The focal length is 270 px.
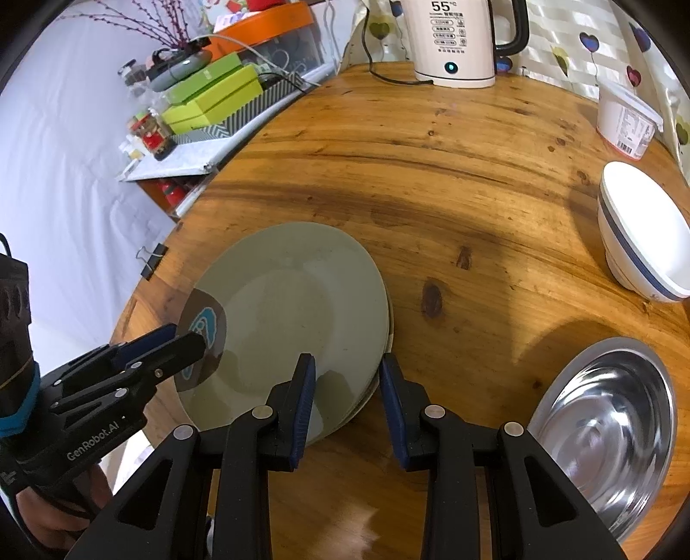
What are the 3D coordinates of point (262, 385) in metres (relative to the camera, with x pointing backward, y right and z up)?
(-0.142, -0.048, -0.054)

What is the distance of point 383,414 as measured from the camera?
13.7cm

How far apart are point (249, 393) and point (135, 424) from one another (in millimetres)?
73

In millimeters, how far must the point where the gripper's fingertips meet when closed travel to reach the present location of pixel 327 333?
21

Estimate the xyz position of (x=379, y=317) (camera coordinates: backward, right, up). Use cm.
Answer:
(-12.4, 1.6, -1.2)

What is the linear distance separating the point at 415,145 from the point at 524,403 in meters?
0.247

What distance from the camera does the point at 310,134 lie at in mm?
301

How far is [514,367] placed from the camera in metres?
0.127

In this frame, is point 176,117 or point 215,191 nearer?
point 215,191

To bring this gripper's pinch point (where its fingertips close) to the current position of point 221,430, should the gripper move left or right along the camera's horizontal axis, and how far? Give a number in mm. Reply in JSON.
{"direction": "left", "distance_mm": 41}

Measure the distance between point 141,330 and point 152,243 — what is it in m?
0.944

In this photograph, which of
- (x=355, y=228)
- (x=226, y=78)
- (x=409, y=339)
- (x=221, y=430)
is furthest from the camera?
(x=226, y=78)

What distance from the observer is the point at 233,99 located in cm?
38.6

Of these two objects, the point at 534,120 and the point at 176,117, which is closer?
the point at 534,120

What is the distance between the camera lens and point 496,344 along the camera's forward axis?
5.39 inches

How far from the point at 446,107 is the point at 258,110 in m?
0.353

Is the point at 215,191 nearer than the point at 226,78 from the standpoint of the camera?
Yes

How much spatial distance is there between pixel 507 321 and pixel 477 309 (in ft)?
0.071

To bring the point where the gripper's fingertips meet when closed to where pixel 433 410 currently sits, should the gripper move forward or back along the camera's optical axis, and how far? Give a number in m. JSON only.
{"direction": "back", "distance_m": 0.054}

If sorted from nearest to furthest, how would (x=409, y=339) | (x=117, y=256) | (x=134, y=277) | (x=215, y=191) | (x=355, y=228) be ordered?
(x=409, y=339) → (x=355, y=228) → (x=215, y=191) → (x=117, y=256) → (x=134, y=277)

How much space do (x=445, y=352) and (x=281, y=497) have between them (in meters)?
0.137

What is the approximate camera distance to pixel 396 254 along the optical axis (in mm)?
183

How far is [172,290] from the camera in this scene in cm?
23.8

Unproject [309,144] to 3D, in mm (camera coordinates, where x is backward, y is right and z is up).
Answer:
(-286, -42, 180)

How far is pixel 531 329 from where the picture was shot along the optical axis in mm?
133

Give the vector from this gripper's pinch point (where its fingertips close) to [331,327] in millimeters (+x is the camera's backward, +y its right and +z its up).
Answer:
(-11, -8, 18)

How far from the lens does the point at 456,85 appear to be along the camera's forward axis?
0.948 feet
